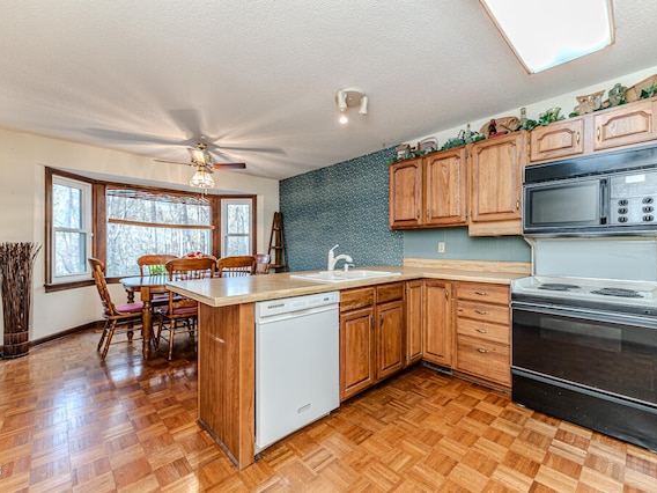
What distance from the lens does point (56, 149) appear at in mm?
3556

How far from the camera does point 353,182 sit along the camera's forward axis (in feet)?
13.9

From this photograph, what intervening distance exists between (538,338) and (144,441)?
8.30 ft

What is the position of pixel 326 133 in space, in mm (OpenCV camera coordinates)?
(-15, -1182, 3293)

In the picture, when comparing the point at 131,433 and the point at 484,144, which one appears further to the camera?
the point at 484,144

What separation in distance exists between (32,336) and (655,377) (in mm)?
5266

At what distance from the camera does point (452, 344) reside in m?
2.61

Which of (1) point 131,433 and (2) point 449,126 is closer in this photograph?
(1) point 131,433

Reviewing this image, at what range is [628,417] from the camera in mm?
1765

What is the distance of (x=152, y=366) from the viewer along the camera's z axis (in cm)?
293

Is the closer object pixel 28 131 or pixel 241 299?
pixel 241 299

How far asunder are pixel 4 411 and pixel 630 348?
12.9 feet

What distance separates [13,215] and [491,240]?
15.8 feet

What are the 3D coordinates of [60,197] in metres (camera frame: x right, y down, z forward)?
(-3.25, -0.60, 3.86)

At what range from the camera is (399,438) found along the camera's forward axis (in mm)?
1861

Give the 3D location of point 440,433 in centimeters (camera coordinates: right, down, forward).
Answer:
(68, 113, 190)

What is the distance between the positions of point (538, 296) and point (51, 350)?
4557 millimetres

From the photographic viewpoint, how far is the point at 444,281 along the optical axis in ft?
8.73

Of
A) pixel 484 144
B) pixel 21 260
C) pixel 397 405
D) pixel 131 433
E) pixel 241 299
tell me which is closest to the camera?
pixel 241 299

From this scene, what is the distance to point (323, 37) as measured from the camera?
70.6 inches

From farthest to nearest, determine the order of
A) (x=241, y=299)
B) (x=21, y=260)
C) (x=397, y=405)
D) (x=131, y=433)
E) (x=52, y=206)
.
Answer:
(x=52, y=206) → (x=21, y=260) → (x=397, y=405) → (x=131, y=433) → (x=241, y=299)

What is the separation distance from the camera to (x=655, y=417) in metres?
1.69

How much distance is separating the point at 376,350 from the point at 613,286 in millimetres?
1696
